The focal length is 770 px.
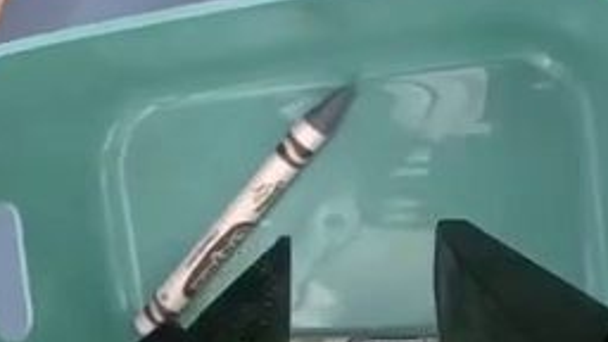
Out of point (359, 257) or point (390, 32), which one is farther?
point (359, 257)

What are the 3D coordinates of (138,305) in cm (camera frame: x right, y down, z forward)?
(-4.7, 3.8, 22.0)

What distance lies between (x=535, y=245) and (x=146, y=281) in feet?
0.349

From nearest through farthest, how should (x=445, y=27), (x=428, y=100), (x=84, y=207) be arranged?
(x=445, y=27) → (x=428, y=100) → (x=84, y=207)

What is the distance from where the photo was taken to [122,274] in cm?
21.9

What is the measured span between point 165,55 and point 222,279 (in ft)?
0.222

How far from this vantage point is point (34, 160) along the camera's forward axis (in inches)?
7.61

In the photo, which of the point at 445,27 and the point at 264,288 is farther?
the point at 445,27

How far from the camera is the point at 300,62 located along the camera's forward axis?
192 mm

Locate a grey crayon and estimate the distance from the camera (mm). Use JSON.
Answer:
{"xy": [238, 205], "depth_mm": 204}

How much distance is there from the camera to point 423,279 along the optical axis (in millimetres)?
196

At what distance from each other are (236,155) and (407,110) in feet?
0.157

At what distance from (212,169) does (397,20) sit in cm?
7.3

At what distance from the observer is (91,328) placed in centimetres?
20.9

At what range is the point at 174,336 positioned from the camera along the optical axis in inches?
2.88

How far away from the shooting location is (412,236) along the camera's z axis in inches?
7.73

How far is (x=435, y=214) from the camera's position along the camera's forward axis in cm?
19.4

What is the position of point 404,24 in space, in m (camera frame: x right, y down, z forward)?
(0.022, -0.032, 0.165)
